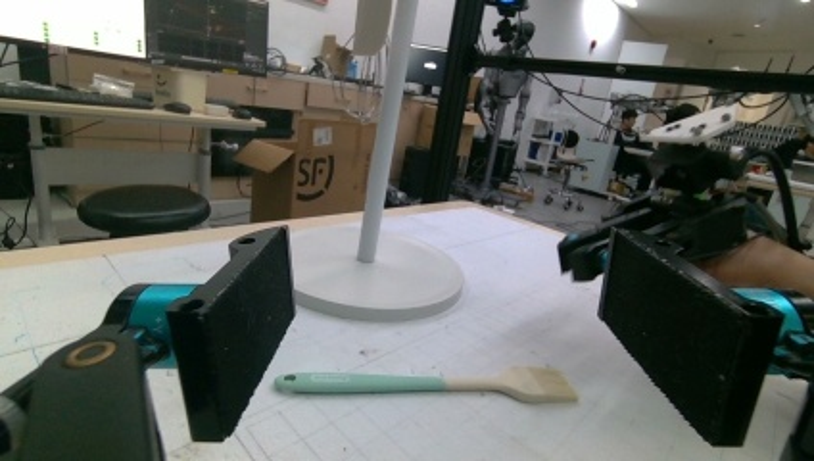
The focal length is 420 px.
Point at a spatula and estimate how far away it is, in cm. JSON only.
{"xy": [532, 385], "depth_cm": 28.7}
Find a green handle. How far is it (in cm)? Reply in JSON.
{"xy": [315, 383], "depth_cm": 25.7}
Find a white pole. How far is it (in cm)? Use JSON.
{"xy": [390, 100], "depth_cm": 38.9}
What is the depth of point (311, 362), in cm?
28.6
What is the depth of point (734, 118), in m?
0.288
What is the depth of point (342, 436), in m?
0.229
